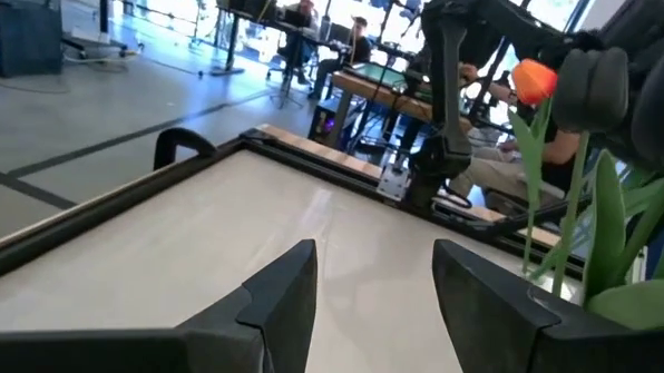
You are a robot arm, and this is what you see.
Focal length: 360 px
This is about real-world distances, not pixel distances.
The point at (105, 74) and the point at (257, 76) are 1.97 m apart.
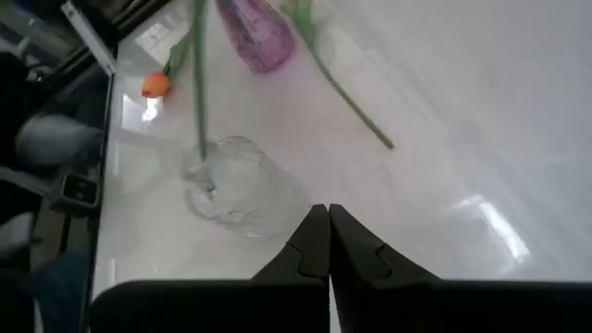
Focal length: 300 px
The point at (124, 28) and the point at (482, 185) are 0.76 m apart.
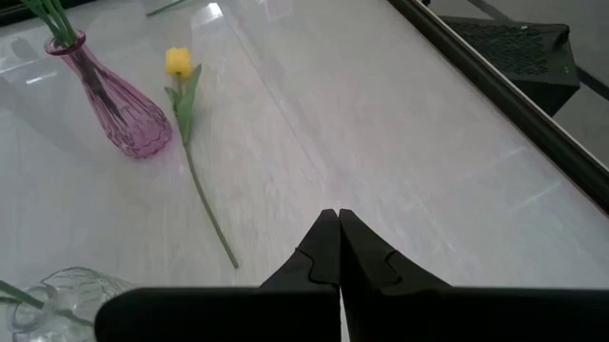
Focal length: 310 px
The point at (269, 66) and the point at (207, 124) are 0.13 m apart.
